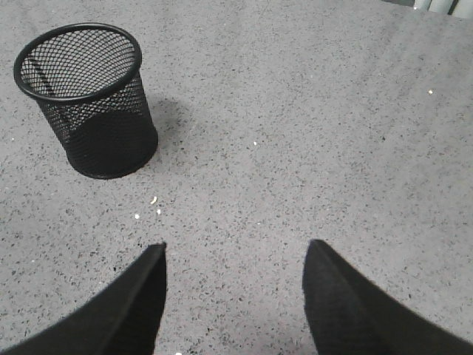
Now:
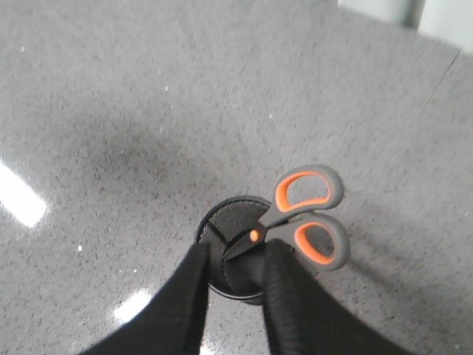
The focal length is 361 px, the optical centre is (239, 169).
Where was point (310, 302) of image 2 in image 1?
on the gripper
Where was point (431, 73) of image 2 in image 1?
out of view
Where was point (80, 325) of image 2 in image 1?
out of view
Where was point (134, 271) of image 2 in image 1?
out of view
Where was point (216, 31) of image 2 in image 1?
out of view
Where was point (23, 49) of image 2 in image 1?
out of view
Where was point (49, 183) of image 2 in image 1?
out of view
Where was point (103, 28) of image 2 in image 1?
out of view
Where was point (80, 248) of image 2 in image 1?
out of view
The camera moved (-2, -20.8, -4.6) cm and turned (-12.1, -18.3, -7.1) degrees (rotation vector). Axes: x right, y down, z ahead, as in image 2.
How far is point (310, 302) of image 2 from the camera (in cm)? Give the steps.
Match in image 1: it moves with the camera, so can't triangulate
Depth by eye ≈ 7.8 cm
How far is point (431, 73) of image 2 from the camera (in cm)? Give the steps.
Match in image 1: out of view, so can't triangulate
Depth by eye ≈ 45.5 cm
